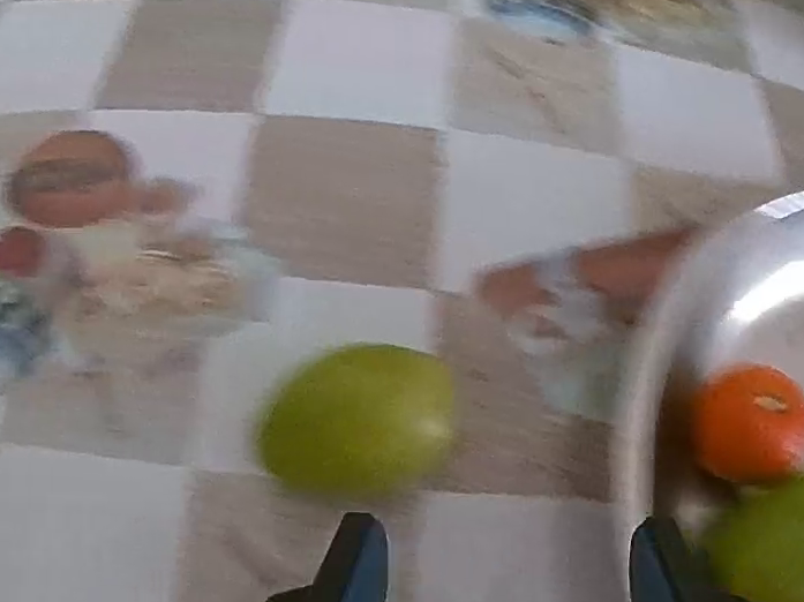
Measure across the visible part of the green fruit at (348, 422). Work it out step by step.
Physical span ≈ 4.7 cm
Edges: (262, 422), (452, 422)
Span in pixels = 452 − 262 = 190 px
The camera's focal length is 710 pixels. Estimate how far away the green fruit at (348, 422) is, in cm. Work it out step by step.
Distance from the camera = focal length × physical span / span in pixels = 710 × 4.7 / 190 = 17.6 cm
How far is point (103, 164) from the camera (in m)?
0.207
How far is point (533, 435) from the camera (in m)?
0.202
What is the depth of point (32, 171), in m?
0.202
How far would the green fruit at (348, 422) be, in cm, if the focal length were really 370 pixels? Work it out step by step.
Distance from the camera = focal length × physical span / span in pixels = 370 × 4.7 / 190 = 9.2 cm
